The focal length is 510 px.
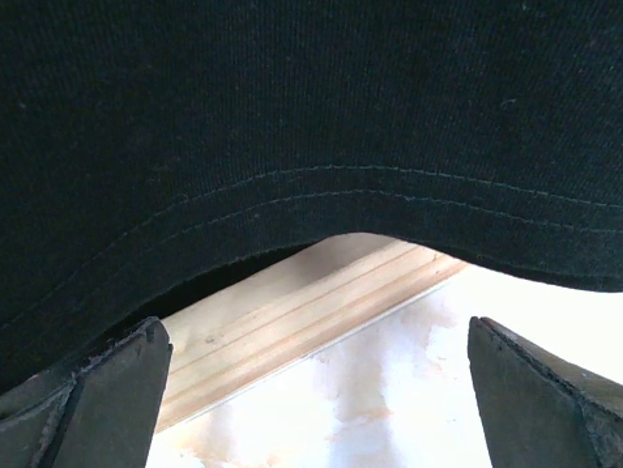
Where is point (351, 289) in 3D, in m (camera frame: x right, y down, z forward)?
(0.017, 0.023, 0.208)

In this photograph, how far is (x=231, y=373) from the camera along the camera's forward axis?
207 mm

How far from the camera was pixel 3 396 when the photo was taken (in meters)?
0.09

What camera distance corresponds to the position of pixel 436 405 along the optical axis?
20.6cm

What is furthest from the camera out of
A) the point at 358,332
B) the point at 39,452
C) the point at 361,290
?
the point at 358,332

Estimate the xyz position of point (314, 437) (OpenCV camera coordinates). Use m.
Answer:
(0.001, 0.084, 0.205)

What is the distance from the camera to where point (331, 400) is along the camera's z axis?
0.21 metres

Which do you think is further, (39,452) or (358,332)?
(358,332)

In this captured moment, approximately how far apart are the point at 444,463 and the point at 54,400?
155 millimetres

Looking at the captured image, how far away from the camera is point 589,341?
0.705 ft

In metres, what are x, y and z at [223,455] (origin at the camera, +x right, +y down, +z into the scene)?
(-0.036, 0.091, 0.205)

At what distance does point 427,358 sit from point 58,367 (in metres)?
0.16

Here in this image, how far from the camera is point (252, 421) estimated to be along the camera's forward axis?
0.21 metres

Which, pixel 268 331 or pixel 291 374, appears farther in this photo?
pixel 291 374

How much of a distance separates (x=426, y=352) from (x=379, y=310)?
0.092 ft

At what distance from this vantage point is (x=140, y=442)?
12.3cm

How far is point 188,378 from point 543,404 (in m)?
0.14

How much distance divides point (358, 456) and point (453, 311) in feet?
0.26

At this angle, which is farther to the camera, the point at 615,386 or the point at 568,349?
the point at 568,349

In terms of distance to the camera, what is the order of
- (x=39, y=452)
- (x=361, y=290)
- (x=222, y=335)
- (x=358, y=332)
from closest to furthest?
(x=39, y=452)
(x=222, y=335)
(x=361, y=290)
(x=358, y=332)

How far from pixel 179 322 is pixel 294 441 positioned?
72 millimetres

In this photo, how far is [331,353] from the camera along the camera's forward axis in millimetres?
228

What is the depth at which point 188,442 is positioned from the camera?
21.0 centimetres
